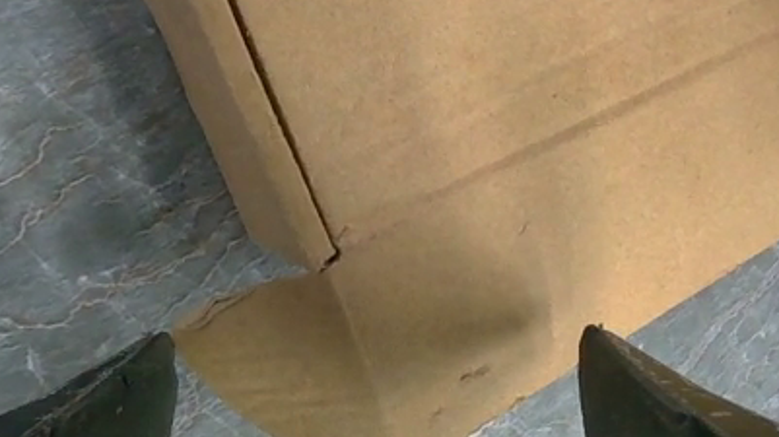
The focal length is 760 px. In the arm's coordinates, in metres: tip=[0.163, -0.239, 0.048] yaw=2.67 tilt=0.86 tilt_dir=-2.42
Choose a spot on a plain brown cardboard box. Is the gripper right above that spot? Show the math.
Plain brown cardboard box: at (521, 51)
Going straight down, the gripper lands at: (373, 355)
Offset right in the image ≈ 0.025 m
Offset up in the image ≈ 0.057 m
Image right, in the arm's axes = (cos(yaw), sin(yaw)) = (cos(2.67), sin(2.67)) = (-0.891, 0.454)
Image up, in the arm's axes = (-sin(yaw), cos(yaw)) = (-0.454, -0.891)
Move = offset right * image right + offset up * image up = 0.025 * (-0.891, 0.454) + 0.057 * (-0.454, -0.891) = (-0.048, -0.039) m
Target = tip + move = (0.163, -0.239) + (-0.048, -0.039) = (0.115, -0.278) m
Distance to move = sqrt((-0.048)^2 + (-0.039)^2) = 0.062 m
Lined up (within 0.02 m)? 0.062 >= 0.02, so no
